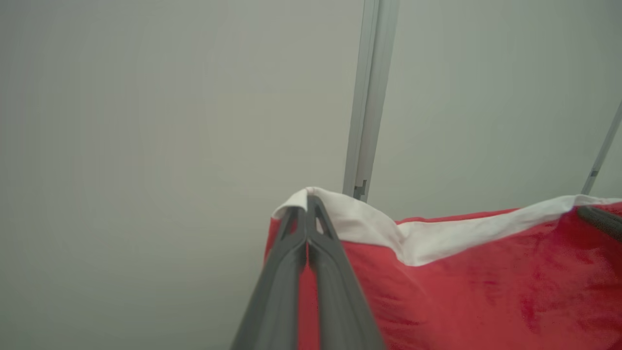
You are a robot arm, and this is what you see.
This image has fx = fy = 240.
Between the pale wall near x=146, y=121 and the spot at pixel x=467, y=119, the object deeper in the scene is the spot at pixel x=467, y=119.
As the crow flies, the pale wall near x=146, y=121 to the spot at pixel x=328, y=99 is 11.0 in.
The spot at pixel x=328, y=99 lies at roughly 16.3 in from the camera.
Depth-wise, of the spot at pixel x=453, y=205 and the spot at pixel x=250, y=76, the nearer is the spot at pixel x=250, y=76.
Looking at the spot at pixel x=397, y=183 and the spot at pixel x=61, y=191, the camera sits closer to the spot at pixel x=61, y=191.
